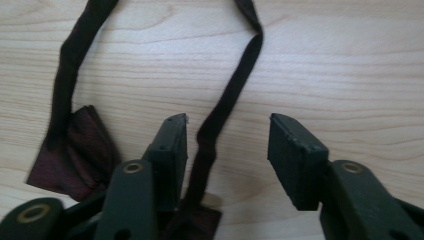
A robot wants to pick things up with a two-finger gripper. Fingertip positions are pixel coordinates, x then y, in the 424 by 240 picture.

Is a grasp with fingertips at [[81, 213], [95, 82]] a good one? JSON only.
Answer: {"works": true}

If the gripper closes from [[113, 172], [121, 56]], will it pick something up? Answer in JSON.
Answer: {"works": false, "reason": "finger_hits_object"}

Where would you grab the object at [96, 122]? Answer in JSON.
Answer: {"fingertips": [[31, 143], [131, 179]]}

